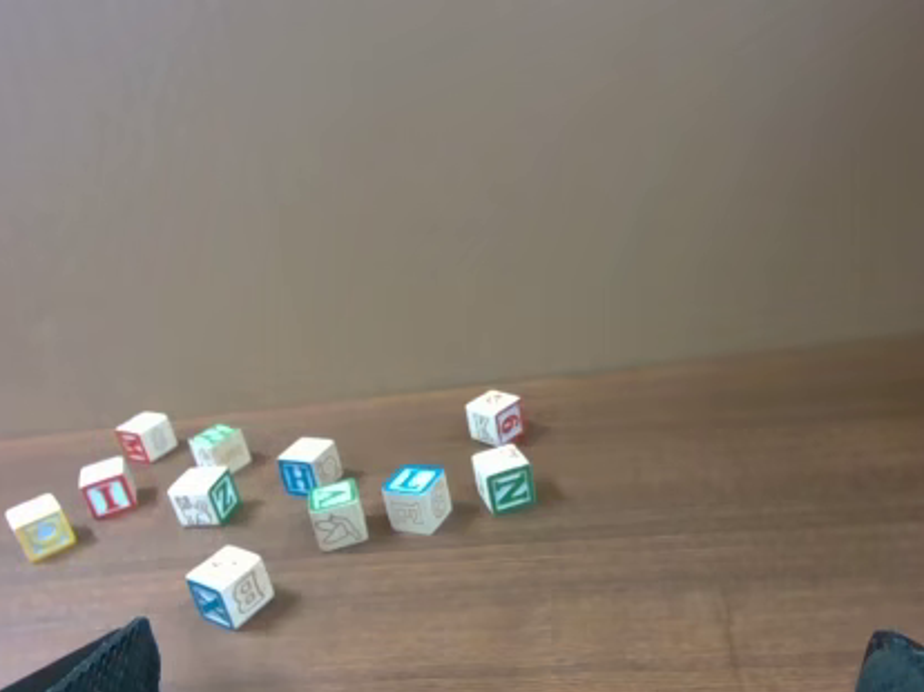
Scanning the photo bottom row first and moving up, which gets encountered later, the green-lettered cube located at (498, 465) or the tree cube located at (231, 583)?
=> the green-lettered cube
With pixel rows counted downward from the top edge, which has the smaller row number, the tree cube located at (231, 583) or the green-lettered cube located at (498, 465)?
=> the green-lettered cube
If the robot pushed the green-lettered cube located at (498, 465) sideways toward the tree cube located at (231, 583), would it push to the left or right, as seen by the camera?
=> left
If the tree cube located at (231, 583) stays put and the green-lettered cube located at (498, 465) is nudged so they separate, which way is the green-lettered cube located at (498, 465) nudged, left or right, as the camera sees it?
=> right
